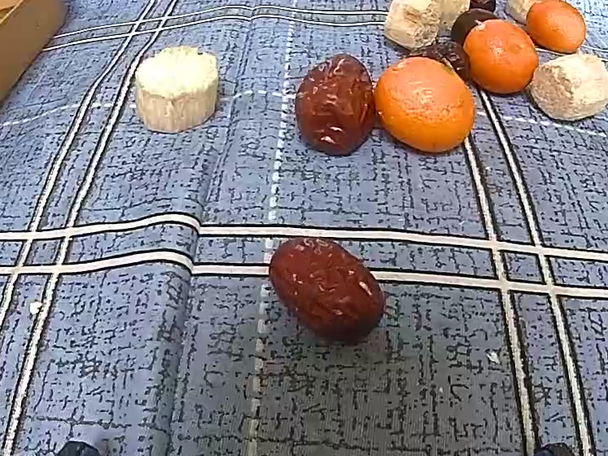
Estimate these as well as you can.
<question>Any idea how wide the wrinkled red date near 321,282 is? Roughly is fine.</question>
<answer>0.02 metres</answer>
<question>What is the Euclidean distance between the wrinkled red date near 321,282 and the orange near 422,98? Roughly is fine.</question>
<answer>0.08 metres</answer>
<question>Next: the wrinkled red date near 321,282 or the orange near 422,98, which is closer to the camera?</question>
<answer>the wrinkled red date</answer>
<question>How long would the wrinkled red date near 321,282 be if I held it up to a ruler? Roughly is fine.</question>
<answer>0.03 metres</answer>
